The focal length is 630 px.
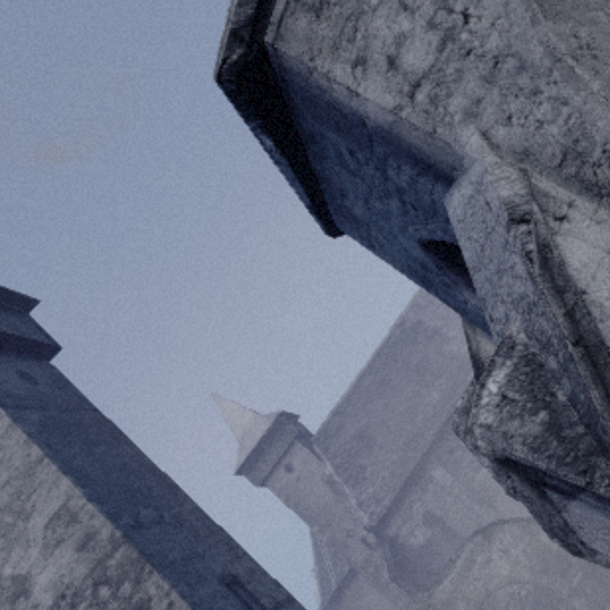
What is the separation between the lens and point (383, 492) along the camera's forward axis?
119 ft

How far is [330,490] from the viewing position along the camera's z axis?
39.5m

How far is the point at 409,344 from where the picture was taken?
4028 cm

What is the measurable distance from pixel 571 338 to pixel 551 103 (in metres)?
1.06

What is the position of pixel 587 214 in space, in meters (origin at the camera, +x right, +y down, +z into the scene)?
(1.30, -0.41, 2.73)

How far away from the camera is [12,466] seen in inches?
450

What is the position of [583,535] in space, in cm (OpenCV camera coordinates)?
(107, 85, 249)

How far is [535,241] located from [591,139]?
21.2 inches

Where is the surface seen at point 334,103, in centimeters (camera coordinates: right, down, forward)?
(17, -116, 348)

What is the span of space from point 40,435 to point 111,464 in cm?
150

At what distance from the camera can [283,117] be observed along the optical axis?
409 cm

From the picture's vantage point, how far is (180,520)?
12.8 m

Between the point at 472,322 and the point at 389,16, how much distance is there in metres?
3.13

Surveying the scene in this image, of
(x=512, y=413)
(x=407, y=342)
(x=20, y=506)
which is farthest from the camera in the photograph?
(x=407, y=342)

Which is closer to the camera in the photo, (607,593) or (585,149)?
(585,149)

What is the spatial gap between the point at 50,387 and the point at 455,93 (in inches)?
502

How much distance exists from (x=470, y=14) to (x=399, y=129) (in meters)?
0.72

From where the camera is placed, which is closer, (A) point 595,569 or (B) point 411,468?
(A) point 595,569

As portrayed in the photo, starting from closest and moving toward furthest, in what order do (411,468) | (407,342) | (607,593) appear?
(607,593), (411,468), (407,342)

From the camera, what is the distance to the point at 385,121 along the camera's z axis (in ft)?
10.6

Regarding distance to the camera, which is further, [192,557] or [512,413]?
[192,557]

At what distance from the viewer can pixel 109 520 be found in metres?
11.0

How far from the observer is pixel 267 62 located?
3.56m
